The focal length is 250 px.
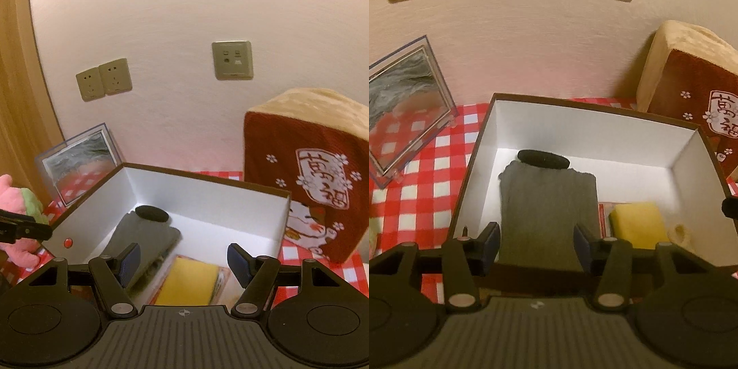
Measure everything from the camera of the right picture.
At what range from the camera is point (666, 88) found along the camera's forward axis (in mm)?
355

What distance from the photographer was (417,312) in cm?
5.1

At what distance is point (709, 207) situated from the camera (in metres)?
0.330

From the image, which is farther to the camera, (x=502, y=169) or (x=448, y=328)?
(x=502, y=169)

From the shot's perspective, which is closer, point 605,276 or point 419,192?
point 605,276

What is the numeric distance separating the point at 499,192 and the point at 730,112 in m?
0.404

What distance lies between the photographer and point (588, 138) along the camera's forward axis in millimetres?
408

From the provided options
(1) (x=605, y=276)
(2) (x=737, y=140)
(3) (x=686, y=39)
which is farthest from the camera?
(2) (x=737, y=140)

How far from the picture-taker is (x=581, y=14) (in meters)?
0.405

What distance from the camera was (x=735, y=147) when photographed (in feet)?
1.237

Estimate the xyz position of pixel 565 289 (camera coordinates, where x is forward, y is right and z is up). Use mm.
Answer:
(257, 14, -113)

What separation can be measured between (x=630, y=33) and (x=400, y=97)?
469mm

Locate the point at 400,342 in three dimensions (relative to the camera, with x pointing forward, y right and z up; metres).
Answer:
(0.040, -0.033, -0.036)

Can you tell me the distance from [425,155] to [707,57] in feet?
1.625

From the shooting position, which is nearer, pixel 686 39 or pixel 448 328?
pixel 448 328

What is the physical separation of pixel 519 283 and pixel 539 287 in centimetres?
2.2

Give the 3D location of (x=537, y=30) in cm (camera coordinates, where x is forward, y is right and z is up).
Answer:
(41.7, -2.7, 29.0)

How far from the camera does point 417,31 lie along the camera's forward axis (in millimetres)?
349

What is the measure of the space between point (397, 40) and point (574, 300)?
1.651ft

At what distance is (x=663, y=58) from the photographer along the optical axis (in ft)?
1.120

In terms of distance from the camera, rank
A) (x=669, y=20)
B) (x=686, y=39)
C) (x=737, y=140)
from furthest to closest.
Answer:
(x=669, y=20)
(x=737, y=140)
(x=686, y=39)

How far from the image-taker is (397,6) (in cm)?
29.8

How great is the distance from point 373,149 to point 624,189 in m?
0.412
